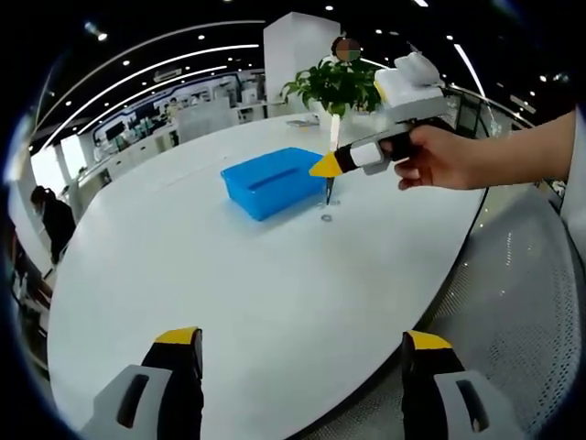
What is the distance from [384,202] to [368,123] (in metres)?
0.828

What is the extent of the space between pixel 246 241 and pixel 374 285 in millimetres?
172

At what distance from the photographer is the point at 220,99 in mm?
1238

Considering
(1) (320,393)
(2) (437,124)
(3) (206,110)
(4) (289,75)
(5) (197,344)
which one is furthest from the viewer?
(4) (289,75)

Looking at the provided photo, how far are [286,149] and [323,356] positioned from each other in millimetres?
370

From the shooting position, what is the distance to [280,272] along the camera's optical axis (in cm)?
21.8

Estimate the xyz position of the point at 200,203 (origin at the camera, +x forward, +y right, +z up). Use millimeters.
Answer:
(336, -202, 67)

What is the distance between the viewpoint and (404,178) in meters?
0.207

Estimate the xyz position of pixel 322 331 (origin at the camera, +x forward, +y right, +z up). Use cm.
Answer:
(16.7, 1.8, -8.8)

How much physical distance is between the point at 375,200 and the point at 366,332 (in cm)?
23.3

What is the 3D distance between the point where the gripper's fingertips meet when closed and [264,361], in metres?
0.072

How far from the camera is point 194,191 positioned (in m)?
0.375

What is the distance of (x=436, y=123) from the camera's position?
14.7 cm

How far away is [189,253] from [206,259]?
3.5cm

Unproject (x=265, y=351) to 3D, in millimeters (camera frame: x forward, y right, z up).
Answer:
(152, -35, -104)

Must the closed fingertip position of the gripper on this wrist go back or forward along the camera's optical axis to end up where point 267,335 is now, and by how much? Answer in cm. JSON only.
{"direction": "forward", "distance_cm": 4.8}

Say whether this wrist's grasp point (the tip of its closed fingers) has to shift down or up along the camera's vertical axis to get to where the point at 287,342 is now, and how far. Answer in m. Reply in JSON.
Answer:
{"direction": "down", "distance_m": 0.038}

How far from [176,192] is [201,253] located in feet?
0.813

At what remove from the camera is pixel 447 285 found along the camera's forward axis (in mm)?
188

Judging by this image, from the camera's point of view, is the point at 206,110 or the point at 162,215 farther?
the point at 206,110

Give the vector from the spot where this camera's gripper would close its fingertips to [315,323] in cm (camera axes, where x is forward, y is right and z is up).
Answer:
(5.8, 0.7, -2.4)

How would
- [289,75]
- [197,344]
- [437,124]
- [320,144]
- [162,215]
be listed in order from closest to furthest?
[197,344] < [437,124] < [162,215] < [320,144] < [289,75]

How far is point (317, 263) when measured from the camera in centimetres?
22.6

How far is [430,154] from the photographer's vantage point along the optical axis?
16.4 centimetres

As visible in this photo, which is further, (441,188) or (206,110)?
(206,110)

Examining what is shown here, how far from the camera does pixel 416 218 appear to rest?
0.931 feet
